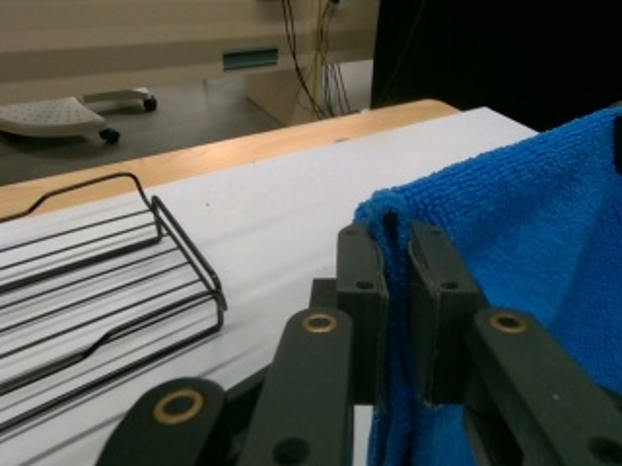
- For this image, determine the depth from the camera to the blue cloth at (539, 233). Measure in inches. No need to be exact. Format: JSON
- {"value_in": 5}
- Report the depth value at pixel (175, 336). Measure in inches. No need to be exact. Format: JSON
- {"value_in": 11}
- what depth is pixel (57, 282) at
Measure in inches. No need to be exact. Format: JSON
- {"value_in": 12}
